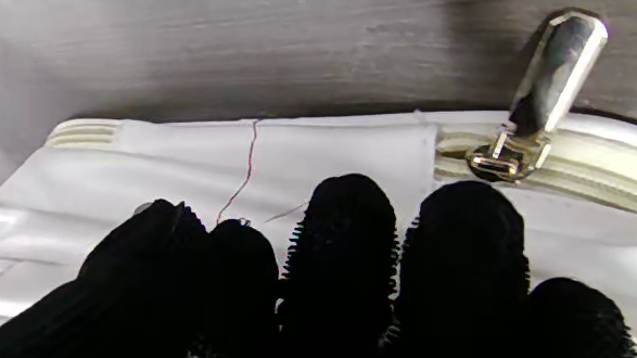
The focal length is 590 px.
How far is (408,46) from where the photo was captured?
14.1 cm

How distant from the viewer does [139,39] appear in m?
0.175

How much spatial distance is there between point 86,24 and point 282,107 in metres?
0.065

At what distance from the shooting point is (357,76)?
0.506ft

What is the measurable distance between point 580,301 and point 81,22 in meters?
0.153

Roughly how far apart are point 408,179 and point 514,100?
1.31 inches

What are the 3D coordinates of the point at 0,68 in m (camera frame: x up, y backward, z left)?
(0.042, -0.217, 0.121)

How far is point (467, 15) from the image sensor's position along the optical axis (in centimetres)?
13.0

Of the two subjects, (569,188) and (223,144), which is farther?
(223,144)

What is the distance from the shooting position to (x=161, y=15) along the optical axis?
16.3 cm

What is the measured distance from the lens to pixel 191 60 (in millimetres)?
173

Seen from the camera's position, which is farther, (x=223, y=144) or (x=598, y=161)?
(x=223, y=144)

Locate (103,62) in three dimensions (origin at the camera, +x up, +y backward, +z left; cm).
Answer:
(3.8, -19.0, 7.0)

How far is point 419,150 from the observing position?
0.157 meters

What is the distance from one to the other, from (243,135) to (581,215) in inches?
3.77

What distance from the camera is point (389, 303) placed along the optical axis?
113 millimetres

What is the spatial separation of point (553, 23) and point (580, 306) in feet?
0.179

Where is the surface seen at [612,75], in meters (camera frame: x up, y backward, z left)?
(0.020, -0.128, -0.058)

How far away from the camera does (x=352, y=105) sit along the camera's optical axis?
166mm

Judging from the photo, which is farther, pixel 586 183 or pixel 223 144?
pixel 223 144
